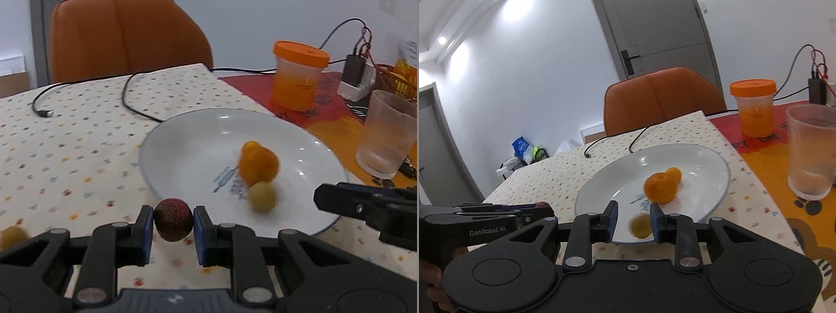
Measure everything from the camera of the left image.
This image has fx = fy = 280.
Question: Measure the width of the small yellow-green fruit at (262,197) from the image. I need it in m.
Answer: 0.026

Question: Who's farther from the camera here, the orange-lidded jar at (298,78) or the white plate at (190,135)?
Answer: orange-lidded jar

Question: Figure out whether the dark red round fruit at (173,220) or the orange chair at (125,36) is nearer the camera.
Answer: dark red round fruit

